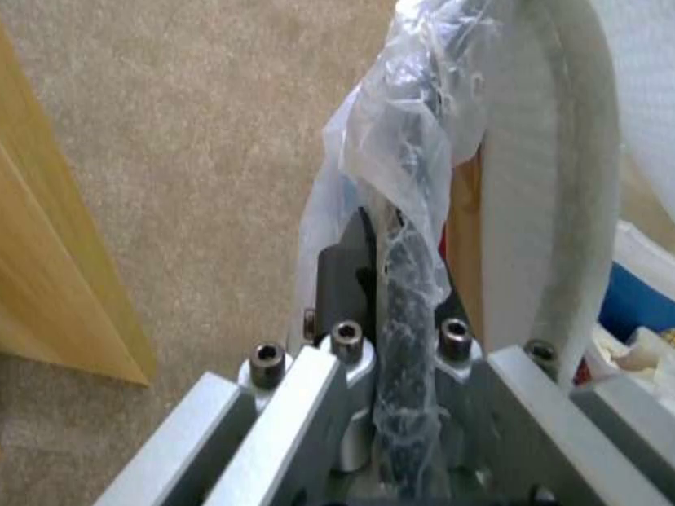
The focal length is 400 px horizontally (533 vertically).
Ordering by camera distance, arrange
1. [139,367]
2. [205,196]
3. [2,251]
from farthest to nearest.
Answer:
[205,196] > [139,367] > [2,251]

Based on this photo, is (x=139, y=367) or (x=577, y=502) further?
(x=139, y=367)

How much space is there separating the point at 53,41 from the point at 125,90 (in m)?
0.130

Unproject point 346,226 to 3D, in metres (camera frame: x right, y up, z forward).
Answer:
(0.003, 0.007, 0.135)

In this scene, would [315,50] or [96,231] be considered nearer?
[96,231]

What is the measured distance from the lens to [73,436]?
419 mm

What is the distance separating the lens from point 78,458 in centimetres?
41.4

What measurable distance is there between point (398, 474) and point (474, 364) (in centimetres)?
2.7

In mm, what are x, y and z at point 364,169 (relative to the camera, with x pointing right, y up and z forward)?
(8, 19, 124)

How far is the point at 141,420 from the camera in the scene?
0.441 meters

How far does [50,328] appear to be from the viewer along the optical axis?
0.336 metres

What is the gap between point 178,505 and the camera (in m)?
0.067

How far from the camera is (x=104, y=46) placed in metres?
0.616

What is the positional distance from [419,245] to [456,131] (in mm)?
34

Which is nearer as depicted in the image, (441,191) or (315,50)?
(441,191)

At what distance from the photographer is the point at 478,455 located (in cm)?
9.7

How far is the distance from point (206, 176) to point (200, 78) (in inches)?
5.67

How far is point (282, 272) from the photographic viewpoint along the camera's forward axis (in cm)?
54.6

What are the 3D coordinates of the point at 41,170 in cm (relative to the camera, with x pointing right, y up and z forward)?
(-14.2, 3.0, 18.9)

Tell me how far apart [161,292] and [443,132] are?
45.7 cm

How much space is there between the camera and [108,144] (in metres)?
0.557

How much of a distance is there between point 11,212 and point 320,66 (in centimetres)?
56.4

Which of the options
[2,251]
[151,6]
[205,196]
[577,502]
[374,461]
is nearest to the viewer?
[577,502]
